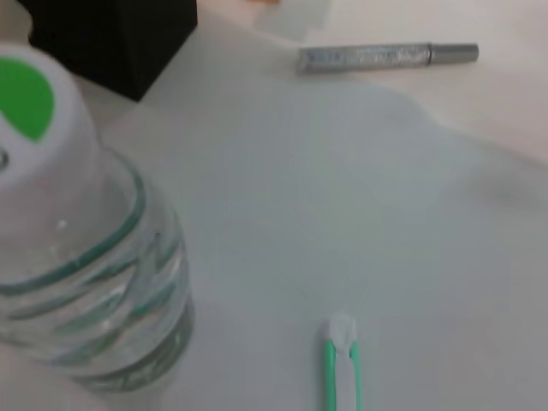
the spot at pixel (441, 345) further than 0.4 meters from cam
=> no
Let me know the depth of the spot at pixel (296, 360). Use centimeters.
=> 24.9 centimeters
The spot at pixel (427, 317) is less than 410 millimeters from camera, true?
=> yes
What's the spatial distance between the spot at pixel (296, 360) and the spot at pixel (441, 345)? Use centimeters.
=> 7.2 centimeters
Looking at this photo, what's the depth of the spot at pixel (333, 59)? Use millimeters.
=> 318 millimeters
